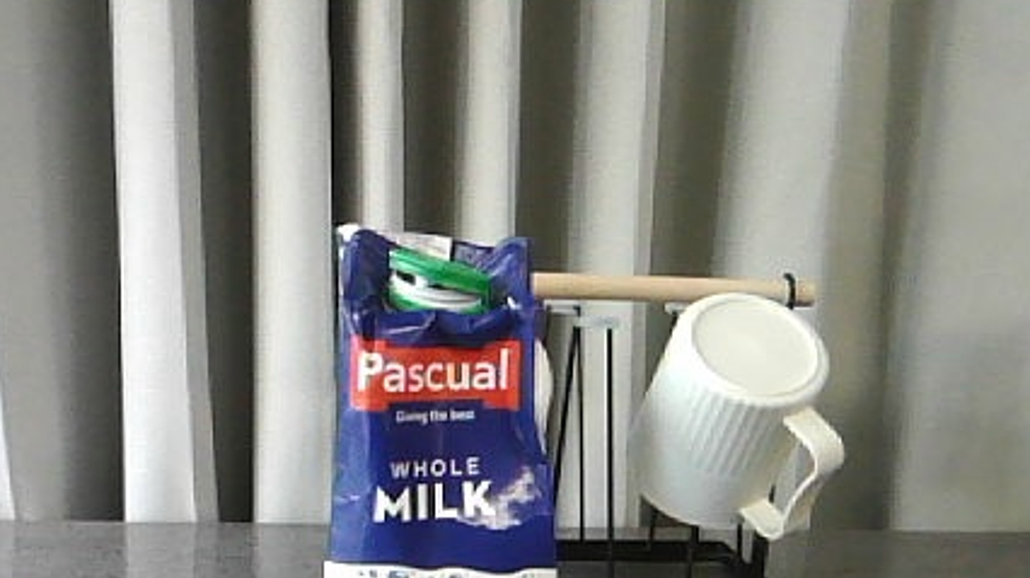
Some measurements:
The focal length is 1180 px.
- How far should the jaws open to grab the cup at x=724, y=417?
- around 98 mm
